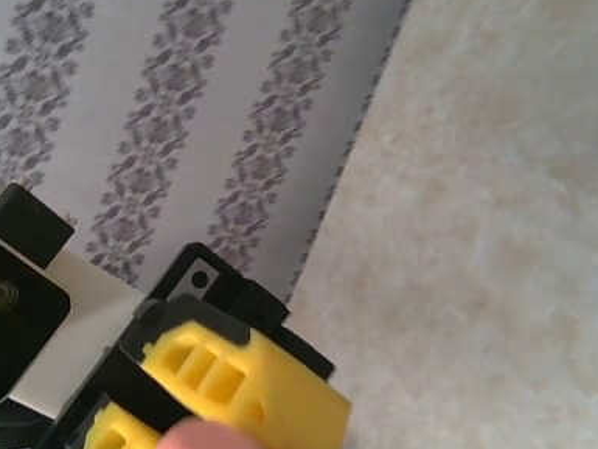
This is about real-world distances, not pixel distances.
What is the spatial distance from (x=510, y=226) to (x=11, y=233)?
0.397 m

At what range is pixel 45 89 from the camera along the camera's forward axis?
0.626 m

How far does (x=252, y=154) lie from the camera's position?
0.740 m

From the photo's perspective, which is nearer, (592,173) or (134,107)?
(592,173)

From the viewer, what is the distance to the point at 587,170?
17.41 inches

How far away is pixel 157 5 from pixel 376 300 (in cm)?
38.0

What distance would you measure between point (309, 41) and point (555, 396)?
48.7 cm

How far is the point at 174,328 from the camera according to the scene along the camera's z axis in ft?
0.555

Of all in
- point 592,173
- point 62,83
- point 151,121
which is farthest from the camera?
point 151,121

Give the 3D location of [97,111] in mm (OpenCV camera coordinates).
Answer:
(-217, -121, 653)

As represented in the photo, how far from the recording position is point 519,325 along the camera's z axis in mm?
449

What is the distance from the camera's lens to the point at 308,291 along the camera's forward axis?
70.8 centimetres

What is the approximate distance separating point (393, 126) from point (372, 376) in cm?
26.1

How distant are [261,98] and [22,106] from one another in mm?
263

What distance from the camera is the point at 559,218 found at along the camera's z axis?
449 mm

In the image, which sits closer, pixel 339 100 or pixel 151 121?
pixel 151 121

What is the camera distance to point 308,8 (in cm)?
72.2

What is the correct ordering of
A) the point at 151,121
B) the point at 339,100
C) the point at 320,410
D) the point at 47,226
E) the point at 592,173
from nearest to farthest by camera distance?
the point at 320,410 → the point at 47,226 → the point at 592,173 → the point at 151,121 → the point at 339,100

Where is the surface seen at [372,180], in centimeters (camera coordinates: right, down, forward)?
(7.6, -4.5, 66.2)

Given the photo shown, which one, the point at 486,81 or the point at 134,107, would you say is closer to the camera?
the point at 486,81

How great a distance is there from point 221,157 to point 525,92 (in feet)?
1.136

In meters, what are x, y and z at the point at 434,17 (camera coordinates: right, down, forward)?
(0.136, -0.208, 0.653)

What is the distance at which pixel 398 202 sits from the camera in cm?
61.5
